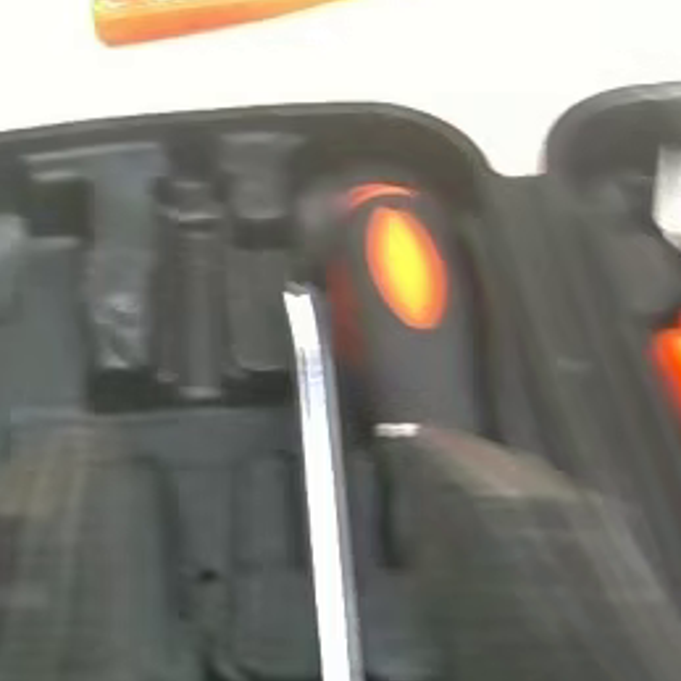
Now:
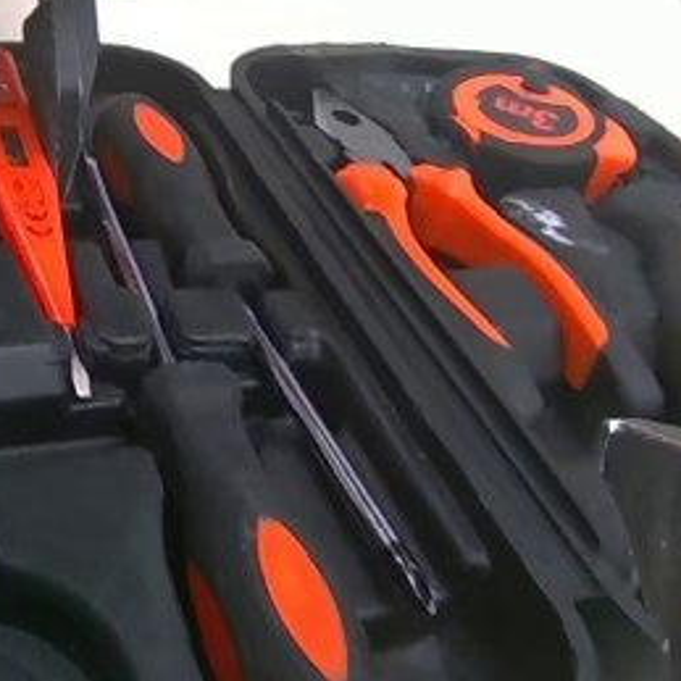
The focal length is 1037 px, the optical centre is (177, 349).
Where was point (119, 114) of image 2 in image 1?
[356, 230]
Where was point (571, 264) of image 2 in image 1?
out of view
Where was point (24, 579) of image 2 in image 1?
out of view
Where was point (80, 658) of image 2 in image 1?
out of view
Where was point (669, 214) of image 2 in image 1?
out of view
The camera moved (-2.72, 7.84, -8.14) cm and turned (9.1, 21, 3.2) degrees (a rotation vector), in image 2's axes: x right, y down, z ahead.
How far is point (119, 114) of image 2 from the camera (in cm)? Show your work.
Same point in image 1: (356, 230)
Lens distortion: small
With the camera's turn undone = (356, 230) rotated by (-9.1, -21, -3.2) degrees = (-31, 398)
Disparity in y = 398 − 114 = 284 px
Pixels from centre = 398 − 349 = 49 px
Depth = (focal length × move down − pixels from centre × move ahead) / disparity = (1037 × 7.84 − 49 × (-8.14)) / 284 = (8130.08 − (-398.86)) / 284 = 8528.94 / 284 = 30.0 cm
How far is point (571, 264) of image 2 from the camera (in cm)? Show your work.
Same point in image 1: out of view, so can't triangulate
Estimated depth ≈ 28.1 cm
